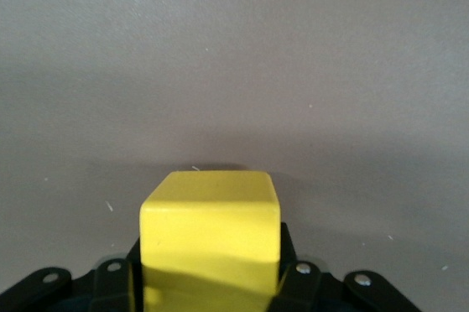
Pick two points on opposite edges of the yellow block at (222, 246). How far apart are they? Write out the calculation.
Physical size ~ 4.8 cm
Opposite edges: (141, 246), (279, 246)
Size in pixels = 279 - 141 = 138 px
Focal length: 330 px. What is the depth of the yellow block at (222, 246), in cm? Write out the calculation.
Depth = focal length * physical size / size in pixels = 330 * 4.8 / 138 = 11.5 cm
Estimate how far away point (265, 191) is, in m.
0.130
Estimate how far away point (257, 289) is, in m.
0.114
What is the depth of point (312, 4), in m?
0.164
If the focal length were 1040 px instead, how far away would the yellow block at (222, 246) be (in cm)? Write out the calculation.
Depth = focal length * physical size / size in pixels = 1040 * 4.8 / 138 = 36.2 cm
